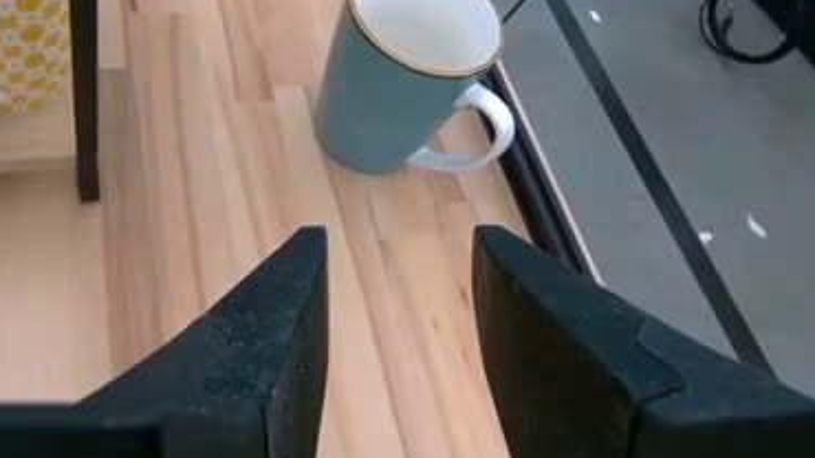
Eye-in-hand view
**How much reach is still needed along the approach axis to get level with the grey-green mug at (406, 67)?
A: 276 mm B: 531 mm**
A

